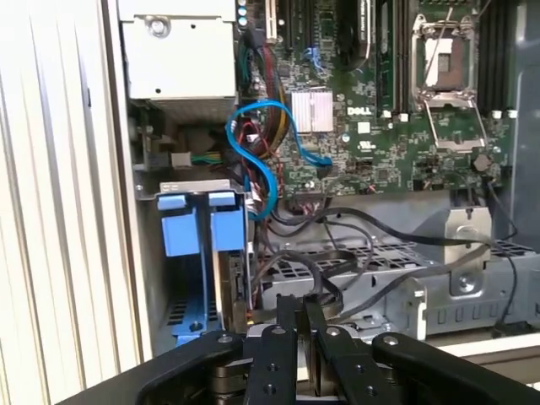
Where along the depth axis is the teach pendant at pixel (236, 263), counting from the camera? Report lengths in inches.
The camera can't see the teach pendant from here.

Point to a bright blue plastic carrier, then give the depth in inches.
(196, 221), 8.7 inches

Give the pixel coordinates of a drive cage.
(395, 305)

Locate the green motherboard and estimate the distance from the camera (inches).
(388, 127), 14.7 inches

